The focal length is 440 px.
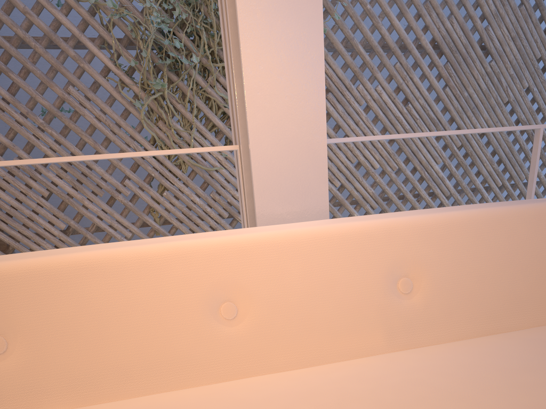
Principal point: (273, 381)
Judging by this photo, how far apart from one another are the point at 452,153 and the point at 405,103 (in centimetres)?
43

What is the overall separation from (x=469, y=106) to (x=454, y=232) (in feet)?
8.88

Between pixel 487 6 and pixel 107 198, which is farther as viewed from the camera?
pixel 107 198

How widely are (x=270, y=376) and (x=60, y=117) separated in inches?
82.1

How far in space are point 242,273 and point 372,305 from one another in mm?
161

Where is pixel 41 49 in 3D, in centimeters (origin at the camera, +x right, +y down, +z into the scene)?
(-97, -139, 184)

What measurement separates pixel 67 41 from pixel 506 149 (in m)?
2.55

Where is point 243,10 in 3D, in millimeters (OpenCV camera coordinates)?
(-49, -608, 719)

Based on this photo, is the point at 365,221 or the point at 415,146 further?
the point at 415,146

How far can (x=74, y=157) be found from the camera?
0.82m

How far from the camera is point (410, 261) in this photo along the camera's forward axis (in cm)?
54

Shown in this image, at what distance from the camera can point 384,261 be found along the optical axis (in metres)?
0.53

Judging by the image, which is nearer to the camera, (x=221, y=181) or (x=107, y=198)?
(x=221, y=181)

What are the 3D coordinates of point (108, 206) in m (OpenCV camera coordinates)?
(-0.80, -0.85, 2.13)

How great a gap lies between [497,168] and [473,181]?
0.19m

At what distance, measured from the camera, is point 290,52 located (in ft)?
2.49

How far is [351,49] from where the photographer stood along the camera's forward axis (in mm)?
2380

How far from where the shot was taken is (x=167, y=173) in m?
2.16

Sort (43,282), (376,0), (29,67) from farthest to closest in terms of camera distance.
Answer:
(376,0), (29,67), (43,282)

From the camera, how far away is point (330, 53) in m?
3.41

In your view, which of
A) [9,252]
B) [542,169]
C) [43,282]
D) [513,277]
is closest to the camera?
[43,282]

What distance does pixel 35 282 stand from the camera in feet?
1.48

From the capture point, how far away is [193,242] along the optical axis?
49 cm
